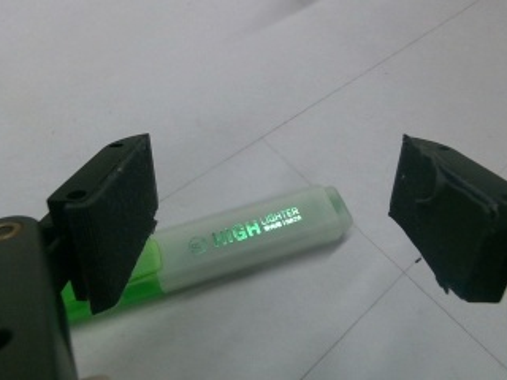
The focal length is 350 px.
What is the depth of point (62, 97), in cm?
18.8
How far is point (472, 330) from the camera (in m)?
0.133
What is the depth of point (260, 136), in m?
0.179
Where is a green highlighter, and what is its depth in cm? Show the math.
Pixel: (211, 247)
Endpoints: (220, 213), (238, 270)
Size in pixels = sqrt((238 - 220)**2 + (270 - 213)**2) = 60 px
Actual size ~ 2.4 cm
Distance = focal length * actual size / size in pixels = 350 * 2.4 / 60 = 14.0 cm
